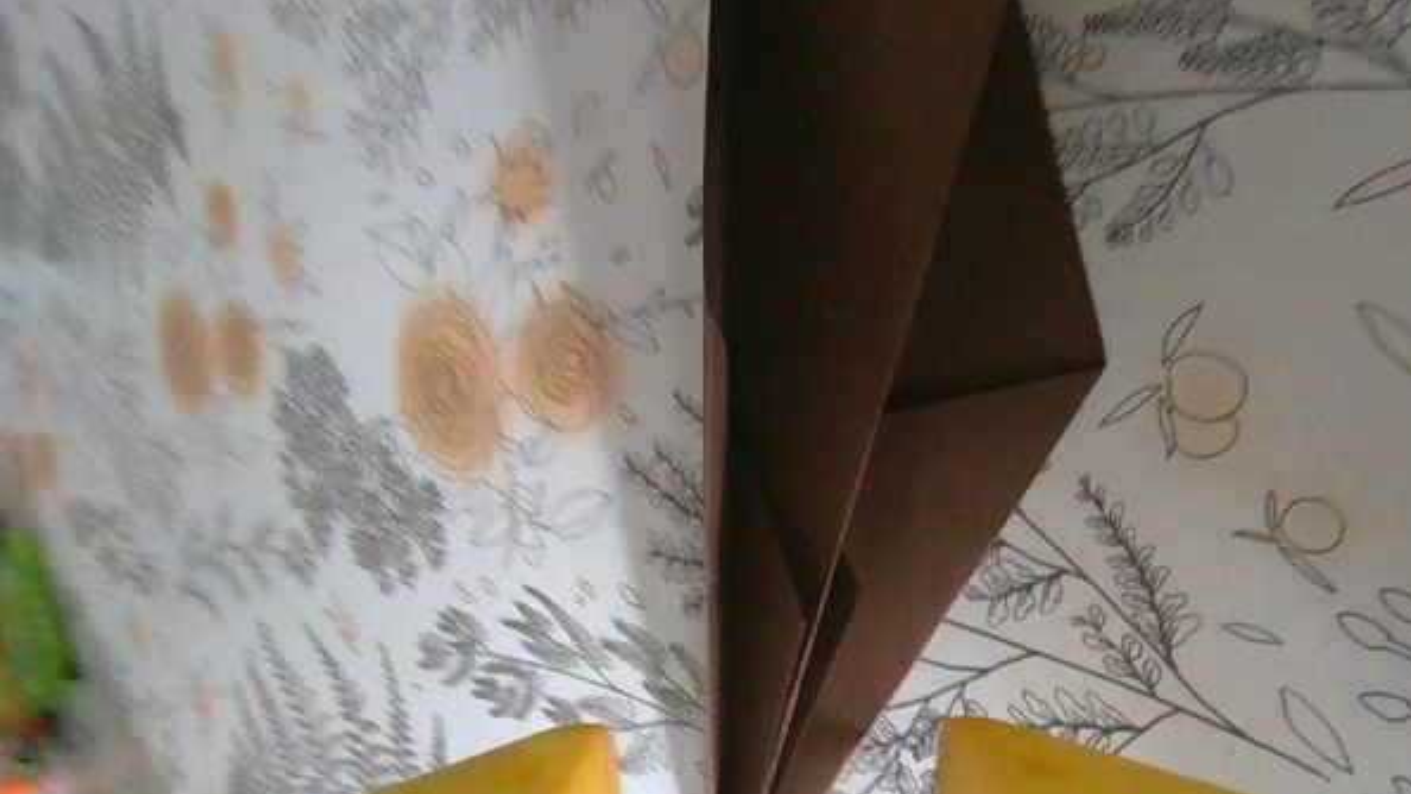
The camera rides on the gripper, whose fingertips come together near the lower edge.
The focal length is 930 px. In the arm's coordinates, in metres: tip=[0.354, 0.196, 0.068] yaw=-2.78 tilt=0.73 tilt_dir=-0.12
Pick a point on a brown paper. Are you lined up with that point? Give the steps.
Brown paper: pixel (894, 448)
Where the gripper would land if lowered vertically: (1007, 614)
Offset right in the picture ≈ -0.013 m
Offset up in the picture ≈ 0.025 m
Picture right, in the arm's axes = (cos(yaw), sin(yaw)) = (cos(-2.78), sin(-2.78)) = (-0.935, -0.354)
Picture up, in the arm's axes = (-sin(yaw), cos(yaw)) = (0.354, -0.935)
Move = offset right × picture right + offset up × picture up = -0.013 × (-0.935, -0.354) + 0.025 × (0.354, -0.935) = (0.021, -0.019) m
Goal = tip + move = (0.354, 0.196) + (0.021, -0.019) = (0.375, 0.177) m
Length of the move = √(0.021² + (-0.019)²) = 0.028 m
Lined up (within 0.02 m)? 0.028 ≥ 0.02, so no
